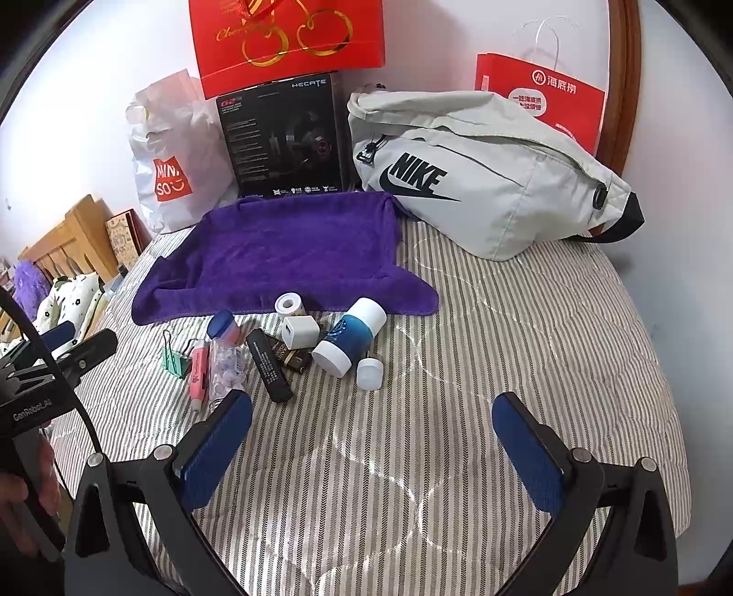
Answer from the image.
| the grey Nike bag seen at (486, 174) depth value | 28.1 centimeters |
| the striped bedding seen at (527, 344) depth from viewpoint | 26.6 centimeters |
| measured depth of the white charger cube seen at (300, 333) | 26.1 centimeters |
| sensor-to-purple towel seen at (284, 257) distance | 37.1 centimeters |
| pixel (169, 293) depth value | 29.8 centimeters |
